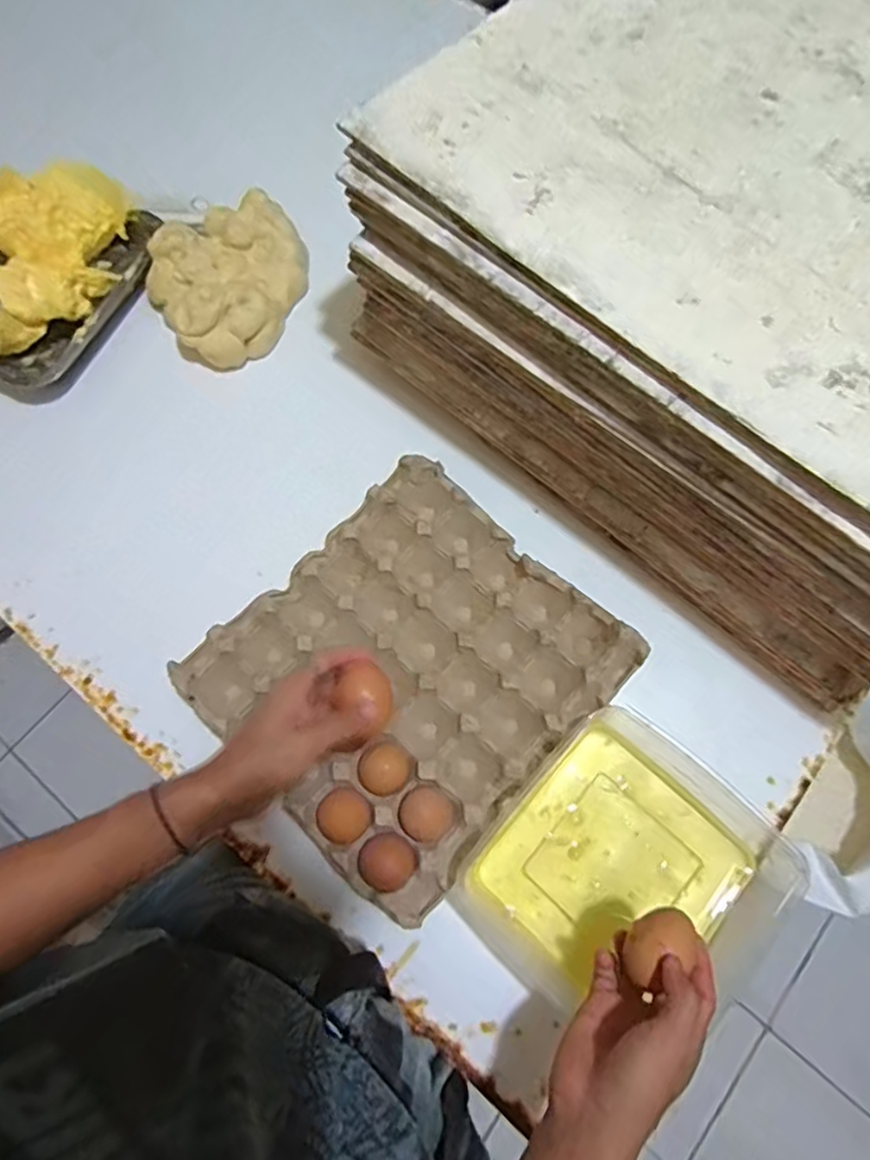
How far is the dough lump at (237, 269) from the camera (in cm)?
69.2
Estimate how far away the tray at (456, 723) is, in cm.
55.9
